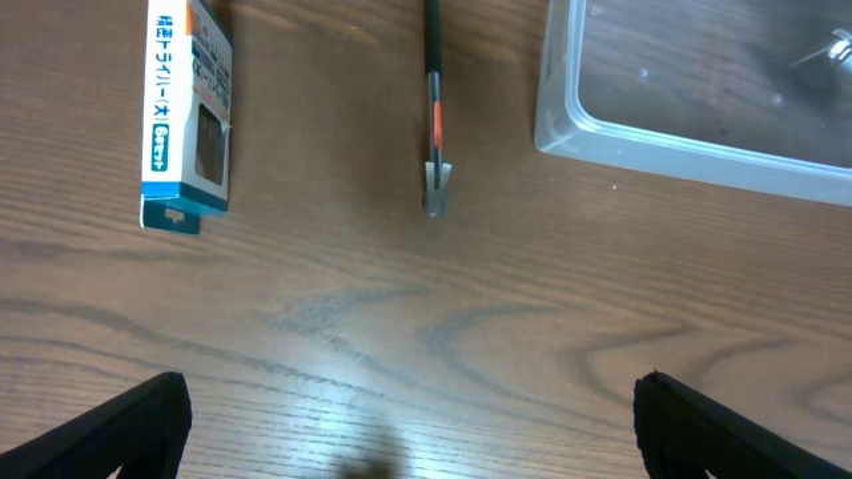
Q: The blue-and-white box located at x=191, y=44, left or right of the fingertips, and how much? Report lengths in mm. Format: JSON Use signs: + is right.
A: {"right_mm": -138}
Q: From the hand camera, give the blue-and-white box's vertical offset from the gripper centerline. Report lengths in mm. Format: JSON Count down as positive.
A: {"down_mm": -65}
Q: How much distance separates the camera from the blue-and-white box? Report lengths in mm. Format: JSON
A: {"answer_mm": 249}
